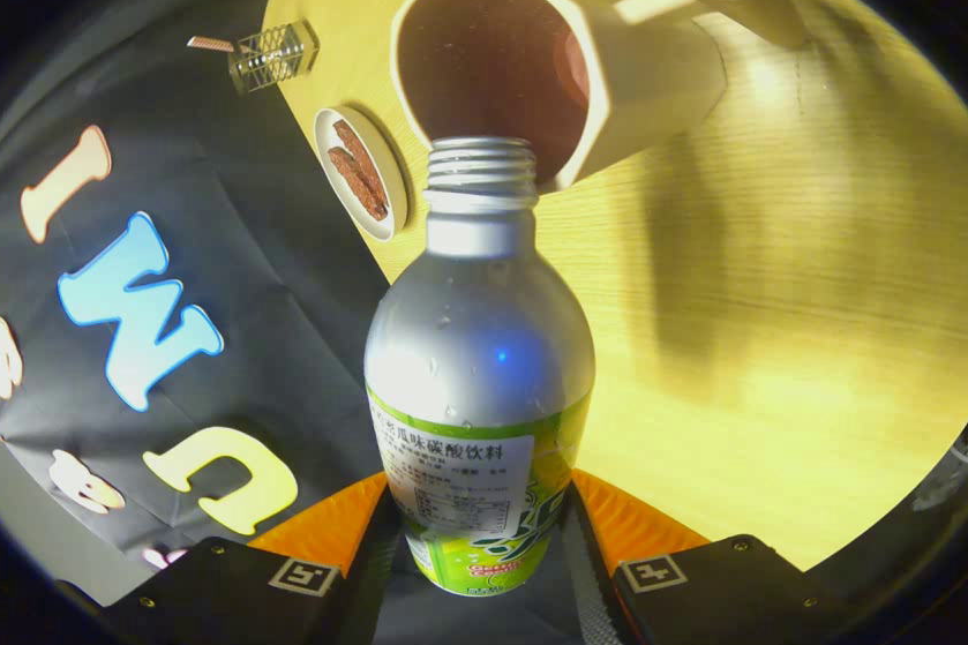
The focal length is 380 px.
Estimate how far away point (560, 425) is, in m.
0.087
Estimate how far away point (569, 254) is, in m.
0.281
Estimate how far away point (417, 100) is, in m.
0.114
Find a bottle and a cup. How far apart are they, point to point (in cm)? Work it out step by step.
Bottle: pixel (477, 336), depth ~ 7.8 cm
Cup: pixel (554, 65), depth ~ 13.6 cm
Offset across the image ~ 14.9 cm
Depth offset = 13.6 - 7.8 = 5.8 cm
Straight-line distance = sqrt(offset across the image**2 + depth offset**2) = sqrt(14.9**2 + 5.8**2) = 16.0 cm
